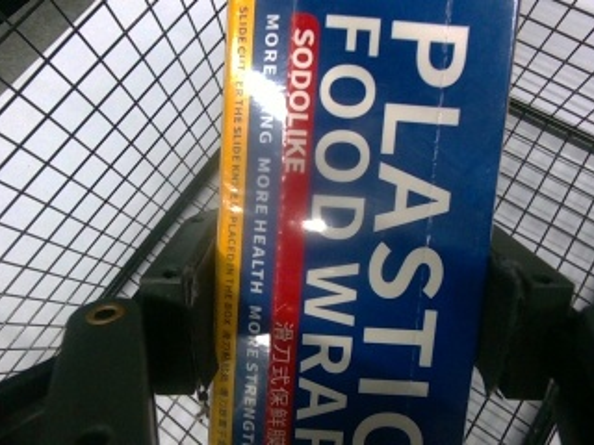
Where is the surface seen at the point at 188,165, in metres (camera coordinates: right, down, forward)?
(-0.056, -0.029, 0.209)

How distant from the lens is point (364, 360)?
0.07 metres

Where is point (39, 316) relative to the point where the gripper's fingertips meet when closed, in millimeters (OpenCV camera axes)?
(-141, 42, 94)

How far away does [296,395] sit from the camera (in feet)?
0.23

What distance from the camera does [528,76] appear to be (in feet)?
0.74

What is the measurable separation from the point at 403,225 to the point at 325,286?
0.053ft

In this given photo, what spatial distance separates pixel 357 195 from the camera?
0.07m

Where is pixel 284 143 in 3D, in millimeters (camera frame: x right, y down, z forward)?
(-2, -13, 66)

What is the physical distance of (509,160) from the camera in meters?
0.21

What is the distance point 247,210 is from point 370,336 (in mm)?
29

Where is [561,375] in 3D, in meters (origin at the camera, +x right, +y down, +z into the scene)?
(0.040, 0.023, 0.061)

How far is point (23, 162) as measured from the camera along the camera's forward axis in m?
0.23

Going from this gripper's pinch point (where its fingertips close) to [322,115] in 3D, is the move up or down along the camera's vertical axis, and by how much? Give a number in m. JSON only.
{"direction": "up", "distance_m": 0.024}

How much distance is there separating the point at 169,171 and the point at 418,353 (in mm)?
183

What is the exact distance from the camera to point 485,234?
0.07 meters

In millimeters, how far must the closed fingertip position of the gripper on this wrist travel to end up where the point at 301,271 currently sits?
46

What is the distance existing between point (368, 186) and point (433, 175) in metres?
0.01

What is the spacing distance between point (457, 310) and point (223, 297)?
0.04 m

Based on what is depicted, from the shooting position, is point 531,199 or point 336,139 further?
point 531,199

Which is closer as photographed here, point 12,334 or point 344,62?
point 344,62

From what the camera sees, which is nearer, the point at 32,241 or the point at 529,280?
the point at 529,280

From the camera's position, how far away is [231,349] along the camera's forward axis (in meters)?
0.07

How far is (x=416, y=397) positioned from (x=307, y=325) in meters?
0.02

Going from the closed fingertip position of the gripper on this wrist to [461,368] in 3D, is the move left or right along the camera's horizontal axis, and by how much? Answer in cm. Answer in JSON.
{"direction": "right", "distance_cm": 2.0}

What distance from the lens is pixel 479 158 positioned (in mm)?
65
